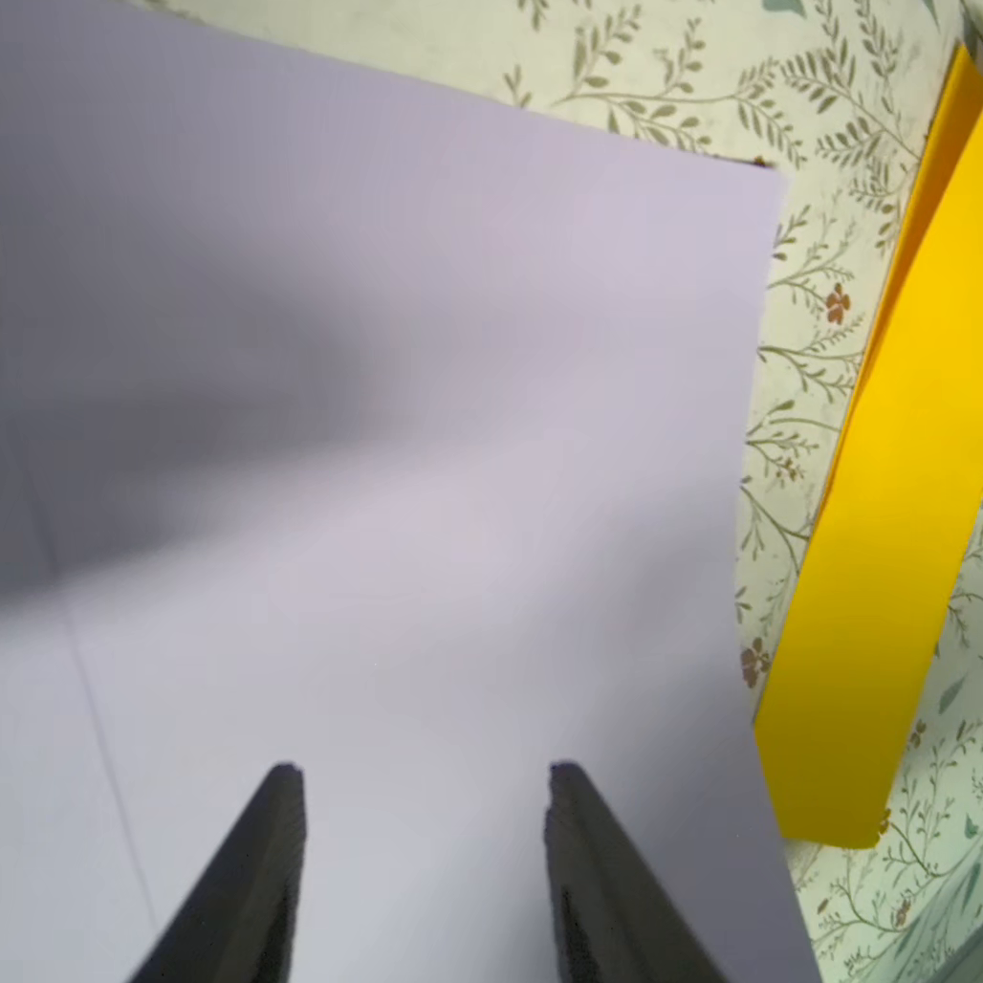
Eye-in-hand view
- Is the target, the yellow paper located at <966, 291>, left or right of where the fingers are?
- right
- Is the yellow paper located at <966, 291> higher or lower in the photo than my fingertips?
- higher
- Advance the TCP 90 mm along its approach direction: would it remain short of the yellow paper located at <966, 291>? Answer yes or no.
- yes
